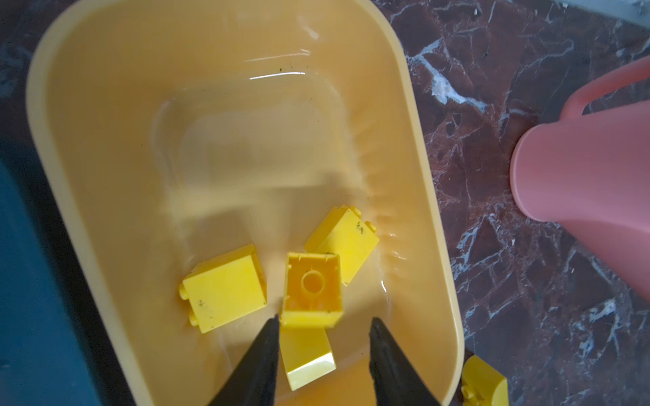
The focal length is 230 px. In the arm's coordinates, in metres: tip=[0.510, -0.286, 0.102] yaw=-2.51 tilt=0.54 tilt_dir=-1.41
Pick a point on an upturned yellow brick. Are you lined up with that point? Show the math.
Upturned yellow brick: pixel (312, 291)
Spot straight below the gripper: (302, 295)
Error right in the image: about 0.006 m
Error up in the image: about 0.001 m
Image right, in the arm's axes = (cos(yaw), sin(yaw)) = (cos(-2.51), sin(-2.51)) = (-0.807, -0.590)
Image up, in the arm's axes = (-sin(yaw), cos(yaw)) = (0.590, -0.807)
Move = error right * image right + error up * image up = 0.006 * (-0.807, -0.590) + 0.001 * (0.590, -0.807) = (-0.004, -0.004) m
Goal = tip + move = (0.510, -0.286) + (-0.004, -0.004) = (0.506, -0.290) m
Distance to move = sqrt((-0.004)^2 + (-0.004)^2) = 0.006 m
Lined up (within 0.02 m)? 0.006 < 0.02, so yes
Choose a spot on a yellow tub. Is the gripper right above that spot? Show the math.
Yellow tub: pixel (105, 141)
Spot straight below the gripper: (302, 295)
Error right in the image: about -0.095 m
Error up in the image: about 0.078 m
Image right, in the arm's axes = (cos(yaw), sin(yaw)) = (cos(-2.51), sin(-2.51)) = (-0.807, -0.590)
Image up, in the arm's axes = (-sin(yaw), cos(yaw)) = (0.590, -0.807)
Move = error right * image right + error up * image up = -0.095 * (-0.807, -0.590) + 0.078 * (0.590, -0.807) = (0.123, -0.007) m
Goal = tip + move = (0.510, -0.286) + (0.123, -0.007) = (0.633, -0.293) m
Distance to move = sqrt(0.123^2 + (-0.007)^2) = 0.123 m
Lined up (within 0.02 m)? 0.123 >= 0.02, so no
